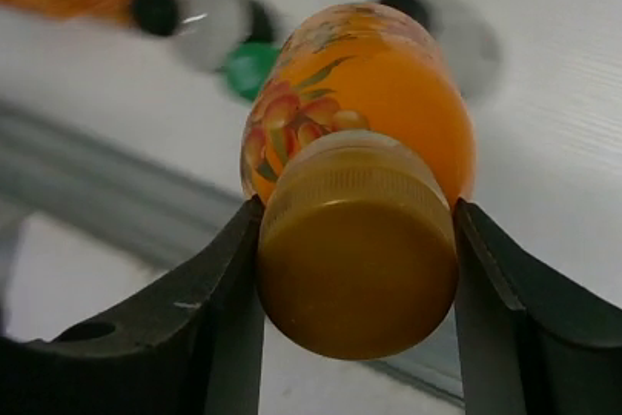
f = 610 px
the orange bottle seen at <357, 160> breadth: 60 millimeters
the yellow cap seen at <357, 257> width: 37 millimeters
